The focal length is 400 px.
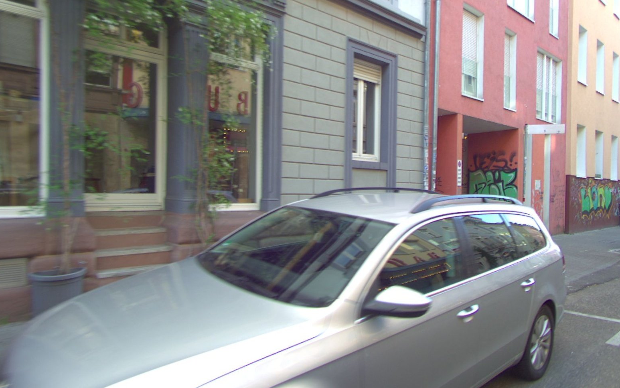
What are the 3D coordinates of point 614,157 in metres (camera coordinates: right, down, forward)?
(12.61, -1.47, 16.16)

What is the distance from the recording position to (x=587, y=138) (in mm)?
14302

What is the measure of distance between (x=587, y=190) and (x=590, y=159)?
112 cm

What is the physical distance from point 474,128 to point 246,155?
810 centimetres

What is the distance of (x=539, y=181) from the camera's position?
1203 centimetres

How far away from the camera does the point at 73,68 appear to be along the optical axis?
4.40 metres

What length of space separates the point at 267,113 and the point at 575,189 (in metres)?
12.3

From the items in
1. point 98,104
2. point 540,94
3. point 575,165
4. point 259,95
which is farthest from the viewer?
point 575,165

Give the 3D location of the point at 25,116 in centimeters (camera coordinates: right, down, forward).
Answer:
(-337, -88, 480)

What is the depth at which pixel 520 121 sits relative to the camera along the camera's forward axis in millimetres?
11077

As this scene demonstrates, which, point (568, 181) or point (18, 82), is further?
point (568, 181)

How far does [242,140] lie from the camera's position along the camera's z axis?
22.7ft

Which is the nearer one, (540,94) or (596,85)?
(540,94)

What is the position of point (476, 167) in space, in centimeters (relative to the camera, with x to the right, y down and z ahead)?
(518, -78, 1225)

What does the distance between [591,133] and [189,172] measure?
15.2 m

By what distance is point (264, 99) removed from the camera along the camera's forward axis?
20.2ft

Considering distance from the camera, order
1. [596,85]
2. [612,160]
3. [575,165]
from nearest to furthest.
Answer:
[575,165]
[596,85]
[612,160]

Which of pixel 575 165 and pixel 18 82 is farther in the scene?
pixel 575 165

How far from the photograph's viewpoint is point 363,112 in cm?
923

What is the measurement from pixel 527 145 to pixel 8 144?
12411mm

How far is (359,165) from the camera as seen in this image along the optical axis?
7205mm

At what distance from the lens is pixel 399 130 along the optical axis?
7.86 meters

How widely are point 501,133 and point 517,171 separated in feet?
3.89
